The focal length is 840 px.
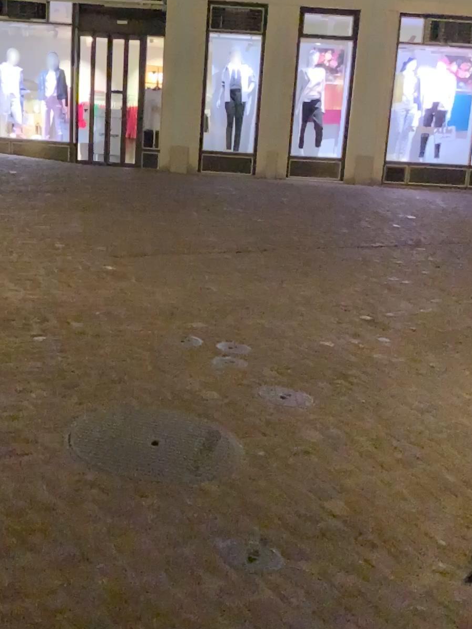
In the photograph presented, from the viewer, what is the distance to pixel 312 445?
139 inches

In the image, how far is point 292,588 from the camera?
2.45 metres

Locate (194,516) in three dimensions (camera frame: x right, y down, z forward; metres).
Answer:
(-0.14, 0.69, 2.81)

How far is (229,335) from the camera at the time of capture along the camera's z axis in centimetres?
489

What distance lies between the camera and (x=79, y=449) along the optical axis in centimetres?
317

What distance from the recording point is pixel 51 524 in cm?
260

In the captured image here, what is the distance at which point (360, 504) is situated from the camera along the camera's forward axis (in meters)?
3.07

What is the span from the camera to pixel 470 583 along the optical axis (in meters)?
2.64

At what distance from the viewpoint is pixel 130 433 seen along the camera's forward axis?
11.1ft

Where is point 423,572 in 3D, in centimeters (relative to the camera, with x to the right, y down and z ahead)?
(60, 82, 266)

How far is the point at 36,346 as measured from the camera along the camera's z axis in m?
4.27

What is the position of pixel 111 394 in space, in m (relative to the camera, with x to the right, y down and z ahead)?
(-0.57, 0.36, 3.78)
